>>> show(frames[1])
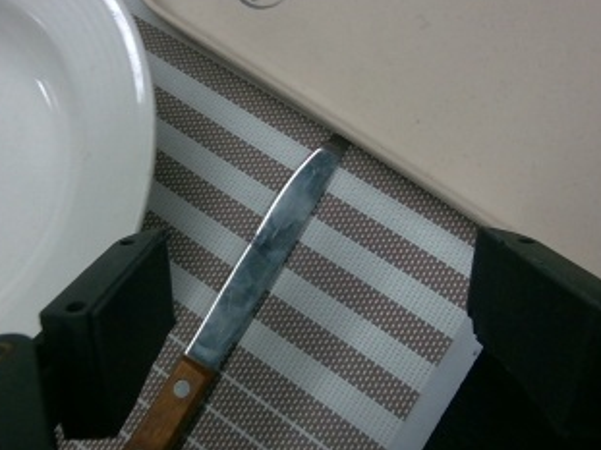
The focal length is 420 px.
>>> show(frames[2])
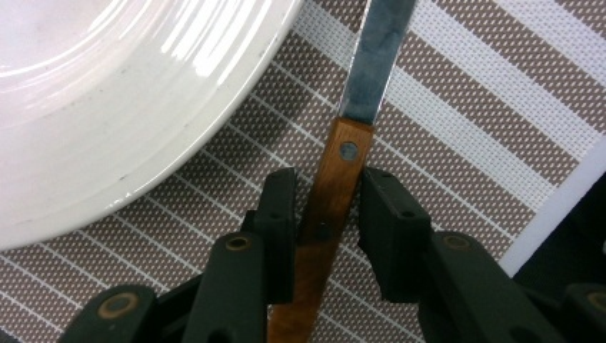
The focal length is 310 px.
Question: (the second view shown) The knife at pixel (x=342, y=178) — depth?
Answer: 3.5 inches.

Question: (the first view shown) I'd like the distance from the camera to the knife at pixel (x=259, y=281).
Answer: 6.3 inches.

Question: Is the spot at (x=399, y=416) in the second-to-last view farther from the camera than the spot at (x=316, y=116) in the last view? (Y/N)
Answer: Y.

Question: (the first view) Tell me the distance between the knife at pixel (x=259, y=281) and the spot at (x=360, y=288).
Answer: 1.5 inches.

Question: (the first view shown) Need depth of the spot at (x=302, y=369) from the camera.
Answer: 6.1 inches.

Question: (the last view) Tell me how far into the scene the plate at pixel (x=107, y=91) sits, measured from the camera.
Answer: 3.3 inches.

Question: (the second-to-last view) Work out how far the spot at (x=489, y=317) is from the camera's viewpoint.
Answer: 3.8 inches.

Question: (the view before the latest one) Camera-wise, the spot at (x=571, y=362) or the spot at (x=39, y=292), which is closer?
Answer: The spot at (x=571, y=362).

